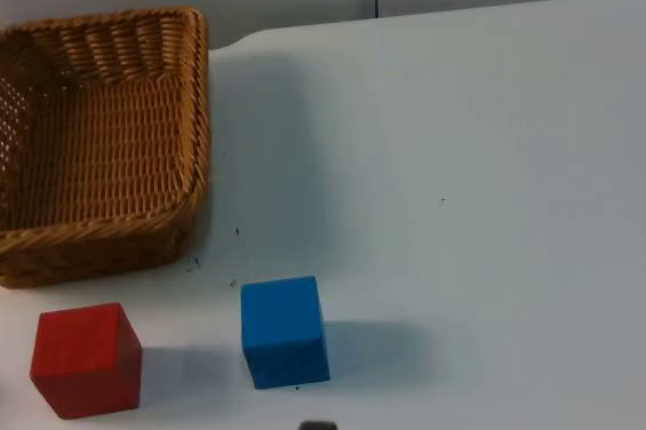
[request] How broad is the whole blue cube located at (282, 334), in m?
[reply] 0.049 m.
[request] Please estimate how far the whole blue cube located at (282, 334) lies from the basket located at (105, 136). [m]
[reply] 0.321 m.
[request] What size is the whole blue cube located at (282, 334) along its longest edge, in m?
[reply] 0.069 m.
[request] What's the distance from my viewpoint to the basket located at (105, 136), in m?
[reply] 0.631 m.
